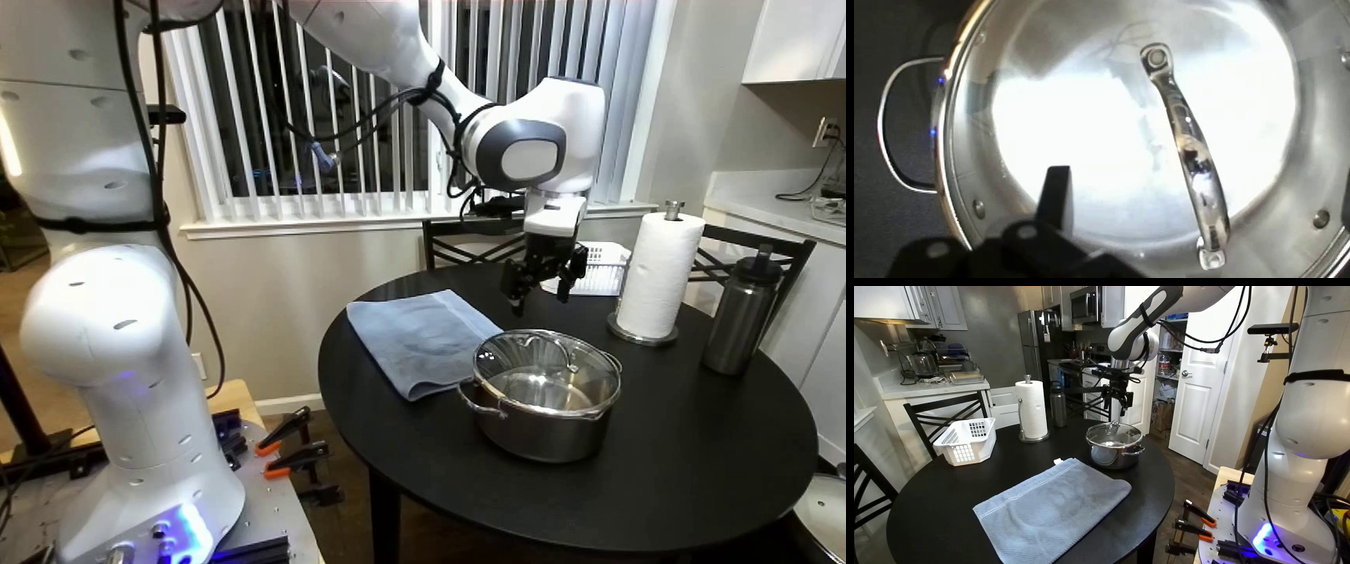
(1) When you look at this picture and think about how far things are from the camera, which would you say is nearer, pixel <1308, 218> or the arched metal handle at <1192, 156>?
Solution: the arched metal handle at <1192, 156>
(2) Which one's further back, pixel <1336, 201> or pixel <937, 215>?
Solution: pixel <937, 215>
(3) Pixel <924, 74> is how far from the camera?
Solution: 35.9 centimeters
